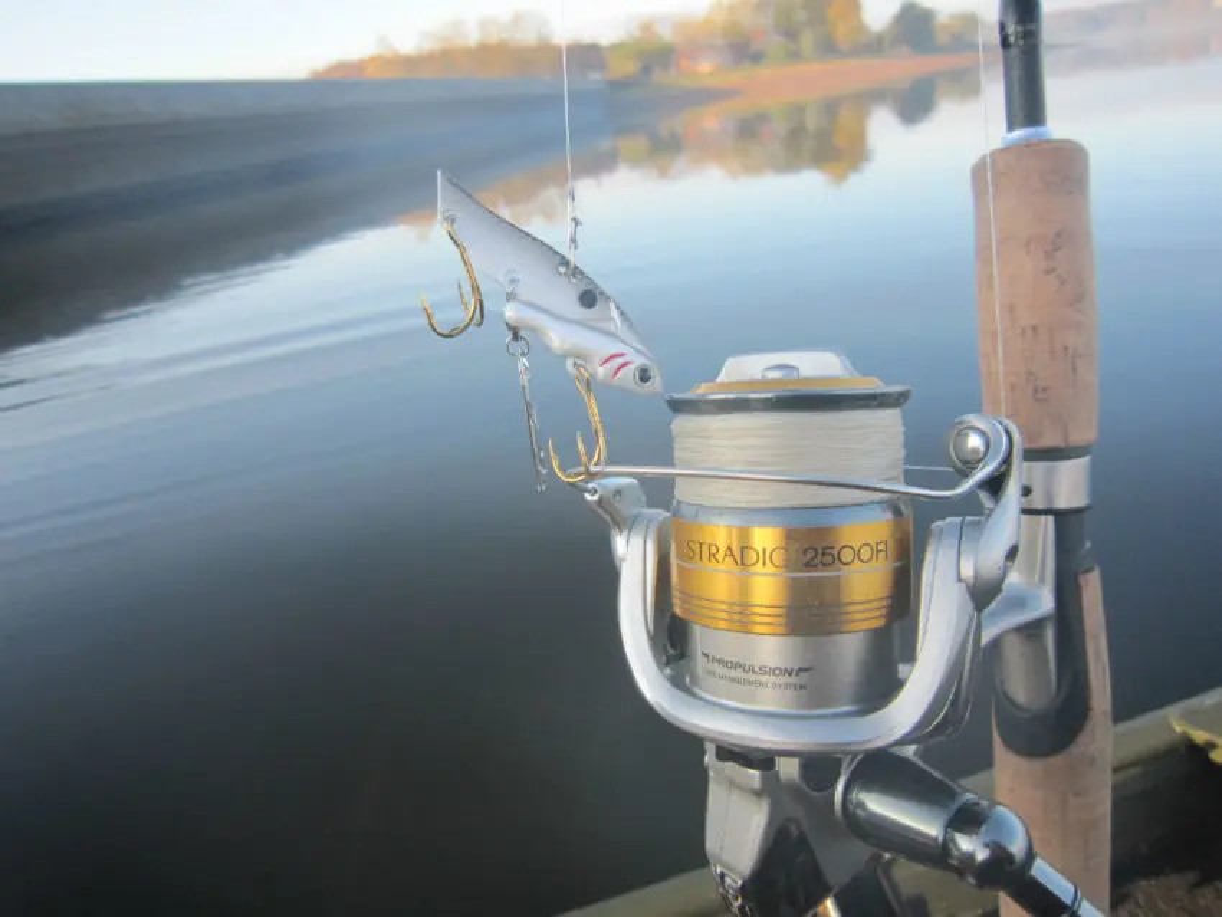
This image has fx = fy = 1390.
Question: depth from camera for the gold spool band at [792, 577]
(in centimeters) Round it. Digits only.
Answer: 26

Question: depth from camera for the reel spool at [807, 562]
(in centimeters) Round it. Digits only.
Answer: 26

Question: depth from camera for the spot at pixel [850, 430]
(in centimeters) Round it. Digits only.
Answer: 27

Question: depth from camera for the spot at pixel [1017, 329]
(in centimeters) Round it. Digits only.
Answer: 33

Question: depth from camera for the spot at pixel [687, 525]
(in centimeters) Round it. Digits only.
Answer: 28

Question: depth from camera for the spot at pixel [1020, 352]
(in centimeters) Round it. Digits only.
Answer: 33

